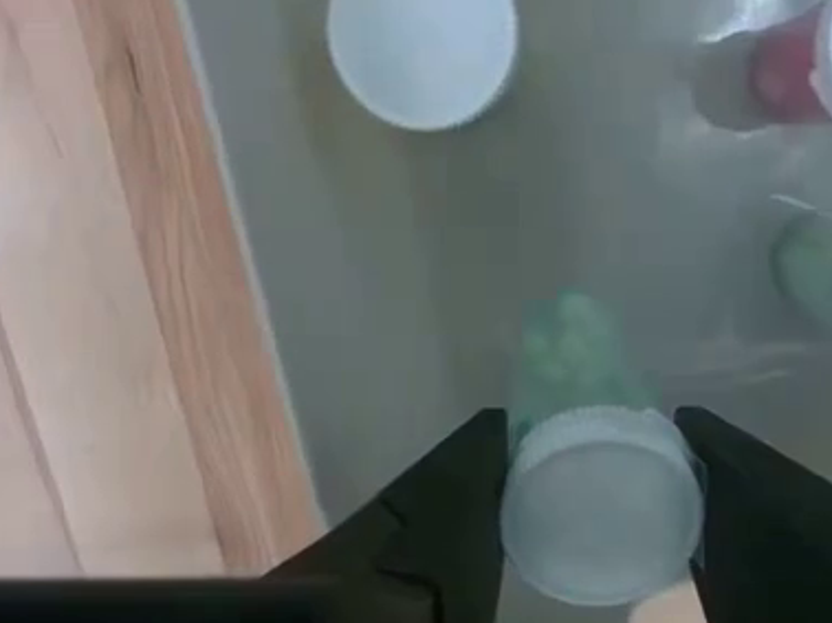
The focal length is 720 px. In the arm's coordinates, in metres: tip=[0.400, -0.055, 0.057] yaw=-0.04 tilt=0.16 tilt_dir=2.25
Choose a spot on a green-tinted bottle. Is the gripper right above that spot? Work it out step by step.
Green-tinted bottle: pixel (597, 489)
Going straight down, the gripper lands at: (592, 432)
Error right in the picture ≈ 0.002 m
Error up in the picture ≈ 0.003 m
Picture right, in the arm's axes = (cos(yaw), sin(yaw)) = (cos(-0.04), sin(-0.04)) = (0.999, -0.040)
Picture up, in the arm's axes = (-sin(yaw), cos(yaw)) = (0.040, 0.999)
Move = error right · picture right + error up · picture up = 0.002 · (0.999, -0.040) + 0.003 · (0.040, 0.999) = (0.002, 0.003) m
New position = tip + move = (0.400, -0.055) + (0.002, 0.003) = (0.402, -0.052) m
Length of the move = √(0.002² + 0.003²) = 0.004 m
Lined up (within 0.02 m)? 0.004 < 0.02, so yes
